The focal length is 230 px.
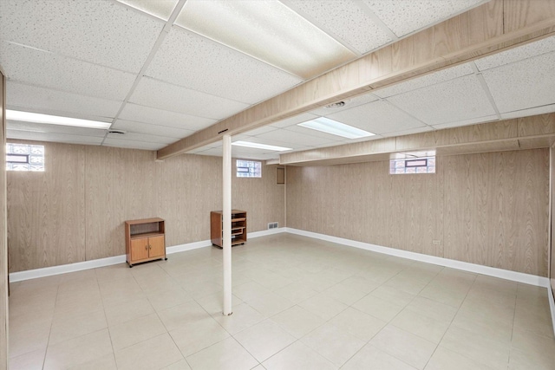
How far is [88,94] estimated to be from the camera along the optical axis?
201 centimetres

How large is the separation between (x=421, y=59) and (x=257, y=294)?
3.41 meters

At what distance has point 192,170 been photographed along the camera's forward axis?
5.90 metres

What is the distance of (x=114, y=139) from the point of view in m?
3.97

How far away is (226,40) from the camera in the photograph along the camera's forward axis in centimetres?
129

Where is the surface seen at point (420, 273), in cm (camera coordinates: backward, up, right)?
(-432, -164, 265)

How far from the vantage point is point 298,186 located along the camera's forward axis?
771cm

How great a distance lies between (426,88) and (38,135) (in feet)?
17.1

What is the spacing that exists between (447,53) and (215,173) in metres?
5.76

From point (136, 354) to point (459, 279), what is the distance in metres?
4.85

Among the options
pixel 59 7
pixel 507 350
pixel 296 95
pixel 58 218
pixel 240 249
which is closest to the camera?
pixel 59 7

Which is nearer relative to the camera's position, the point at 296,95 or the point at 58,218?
the point at 296,95

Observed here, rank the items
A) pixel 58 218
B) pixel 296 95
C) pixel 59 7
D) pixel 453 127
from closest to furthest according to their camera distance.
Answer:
1. pixel 59 7
2. pixel 296 95
3. pixel 453 127
4. pixel 58 218

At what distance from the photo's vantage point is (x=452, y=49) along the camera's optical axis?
42.4 inches

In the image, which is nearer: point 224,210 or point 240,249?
point 224,210

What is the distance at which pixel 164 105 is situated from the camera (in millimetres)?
2318

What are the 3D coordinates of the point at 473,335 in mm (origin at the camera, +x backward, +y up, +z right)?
(-2537, -1649, 2137)

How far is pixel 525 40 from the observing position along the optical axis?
99cm

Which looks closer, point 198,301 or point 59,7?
point 59,7

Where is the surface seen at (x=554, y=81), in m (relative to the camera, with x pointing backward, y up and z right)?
(-1.65, 0.74, 1.97)

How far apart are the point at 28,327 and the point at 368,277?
467cm

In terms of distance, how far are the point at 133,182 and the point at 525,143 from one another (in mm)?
6880

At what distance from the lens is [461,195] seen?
14.7 feet
